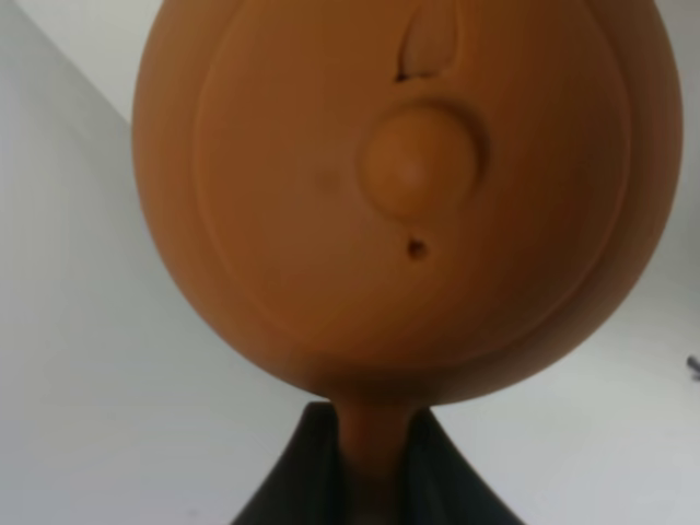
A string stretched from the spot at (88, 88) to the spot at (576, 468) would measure 402 mm.
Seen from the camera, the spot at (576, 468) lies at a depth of 285 mm.
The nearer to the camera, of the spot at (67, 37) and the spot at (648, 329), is the spot at (648, 329).
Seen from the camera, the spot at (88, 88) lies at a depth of 478 mm.
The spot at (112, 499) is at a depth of 433 mm.
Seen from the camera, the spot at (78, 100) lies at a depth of 475 mm.
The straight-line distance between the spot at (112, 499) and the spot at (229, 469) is 75 mm.
